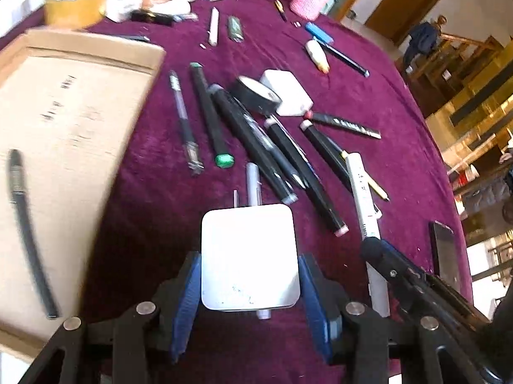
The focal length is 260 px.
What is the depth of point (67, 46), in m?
0.212
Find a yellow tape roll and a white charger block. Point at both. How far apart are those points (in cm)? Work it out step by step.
Yellow tape roll: pixel (76, 5), depth ≈ 22.8 cm
White charger block: pixel (248, 246), depth ≈ 11.7 cm
Difference in the image plane ≈ 38.2 cm
Depth difference = 22.8 − 11.7 = 11.1 cm
Distance = √(difference in the image plane² + depth difference²) = √(38.2² + 11.1²) = 39.8 cm
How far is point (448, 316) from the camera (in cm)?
8.9
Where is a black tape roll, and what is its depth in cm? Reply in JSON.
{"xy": [260, 99], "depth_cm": 26.5}
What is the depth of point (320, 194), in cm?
25.8
